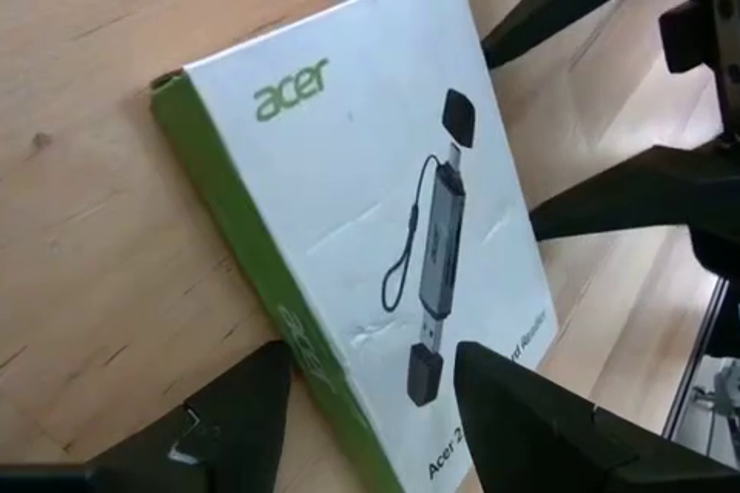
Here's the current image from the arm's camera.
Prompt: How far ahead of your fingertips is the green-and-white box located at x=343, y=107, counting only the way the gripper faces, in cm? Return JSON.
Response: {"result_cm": 1.3}

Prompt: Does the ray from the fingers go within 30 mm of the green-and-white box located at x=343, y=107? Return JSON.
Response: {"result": false}

